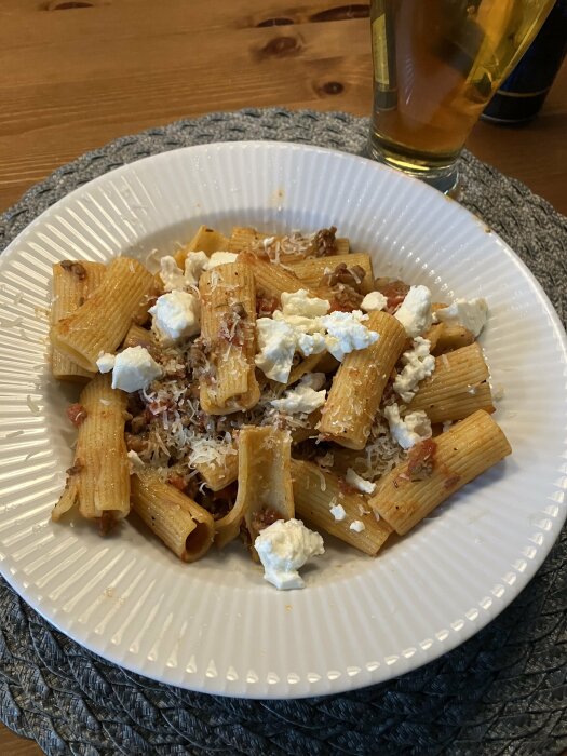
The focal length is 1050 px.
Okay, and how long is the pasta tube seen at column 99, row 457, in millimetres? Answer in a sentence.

The longest measurement of the pasta tube seen at column 99, row 457 is around 59 millimetres.

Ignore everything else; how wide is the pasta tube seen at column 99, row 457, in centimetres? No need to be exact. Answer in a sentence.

The real-world width of the pasta tube seen at column 99, row 457 is close to 2 centimetres.

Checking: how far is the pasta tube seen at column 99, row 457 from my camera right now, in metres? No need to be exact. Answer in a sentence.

Looking through the camera, the pasta tube seen at column 99, row 457 is about 0.40 metres away.

